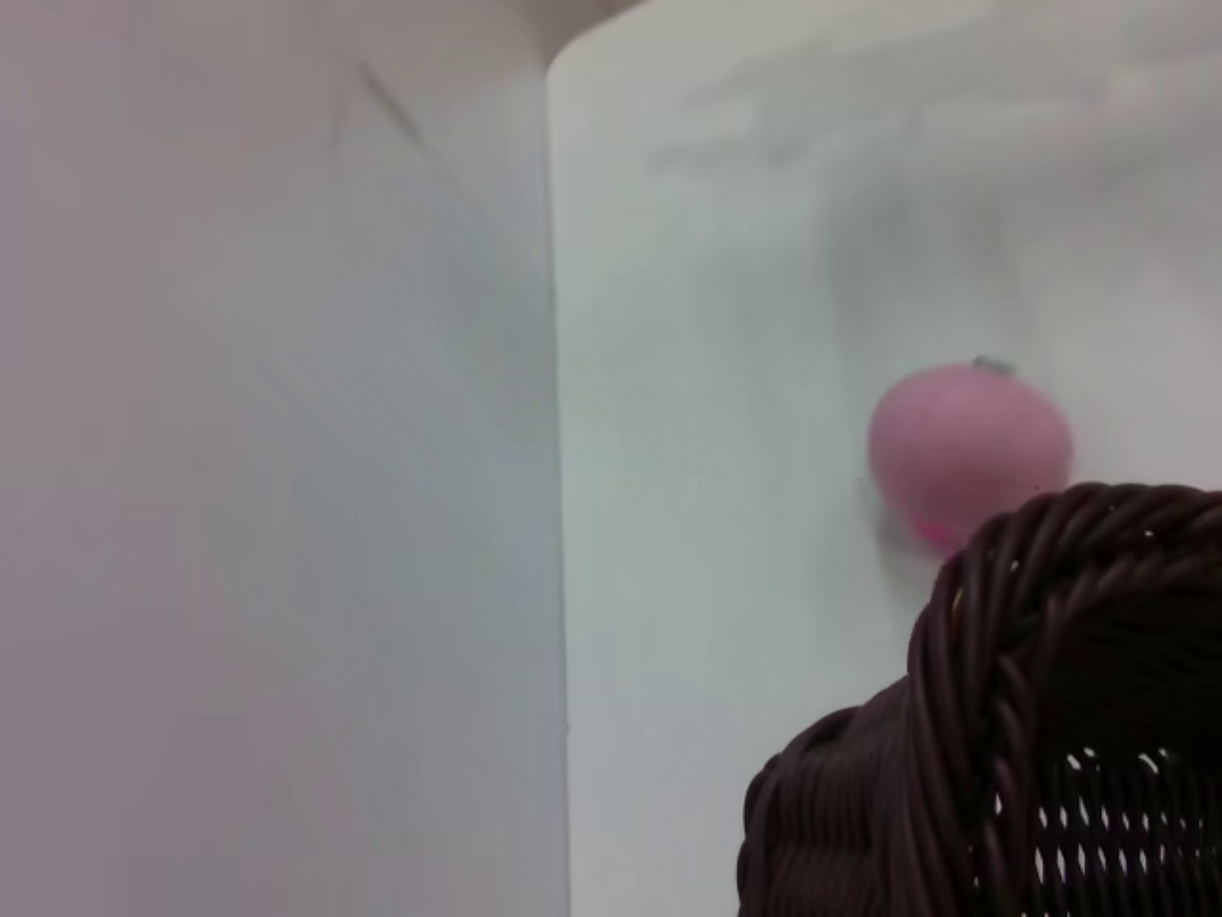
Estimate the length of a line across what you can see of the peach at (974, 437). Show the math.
Physical size ≈ 6.4 cm
Endpoints: (878, 496), (1044, 395)
Size in the image = √((1044 - 878)² + (496 - 395)²) = 194 px
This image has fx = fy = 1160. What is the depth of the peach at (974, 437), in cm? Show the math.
Depth = focal length × physical size / size in the image = 1160 × 6.4 / 194 = 38.3 cm
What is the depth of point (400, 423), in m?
0.423
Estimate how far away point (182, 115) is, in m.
0.366
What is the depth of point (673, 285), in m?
0.563
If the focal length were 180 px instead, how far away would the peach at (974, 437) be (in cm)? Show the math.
Depth = focal length × physical size / size in the image = 180 × 6.4 / 194 = 5.9 cm
